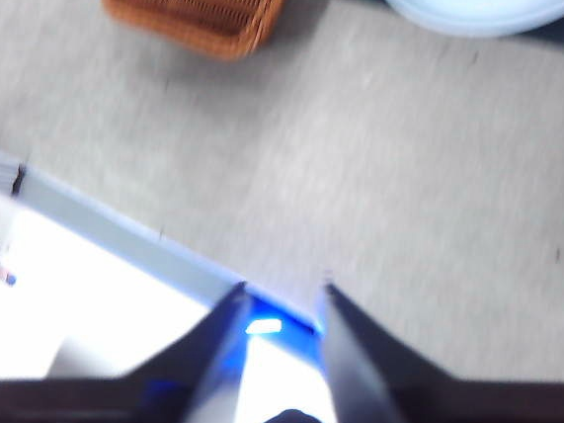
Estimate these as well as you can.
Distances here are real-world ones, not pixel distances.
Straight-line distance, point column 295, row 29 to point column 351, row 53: 6.2 cm.
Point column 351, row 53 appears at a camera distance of 39.5 cm.
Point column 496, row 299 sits 33.0 cm from the camera.
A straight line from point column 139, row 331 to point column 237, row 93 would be 25.6 cm long.
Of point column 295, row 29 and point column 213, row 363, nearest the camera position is point column 213, row 363.
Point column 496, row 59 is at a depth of 34.8 cm.
